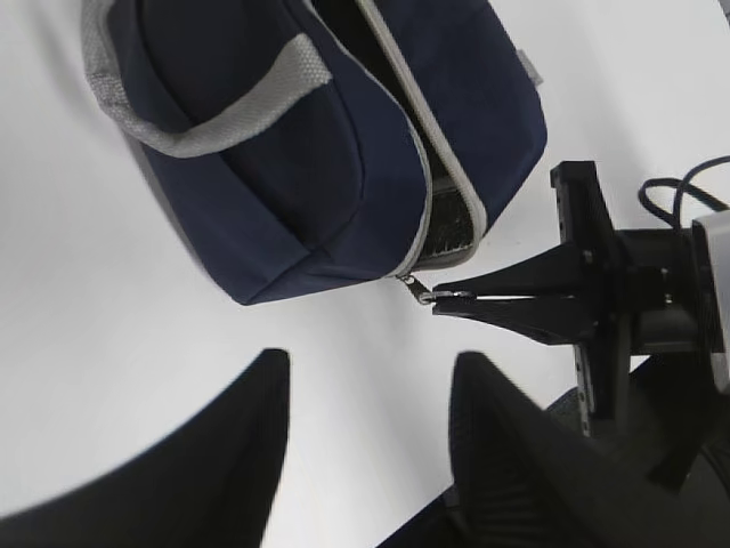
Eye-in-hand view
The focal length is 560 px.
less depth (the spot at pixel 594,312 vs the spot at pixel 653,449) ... the spot at pixel 594,312
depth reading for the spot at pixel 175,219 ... 0.41 meters
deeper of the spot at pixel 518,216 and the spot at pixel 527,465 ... the spot at pixel 518,216
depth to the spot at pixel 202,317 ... 0.41 meters
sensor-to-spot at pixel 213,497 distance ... 0.06 meters
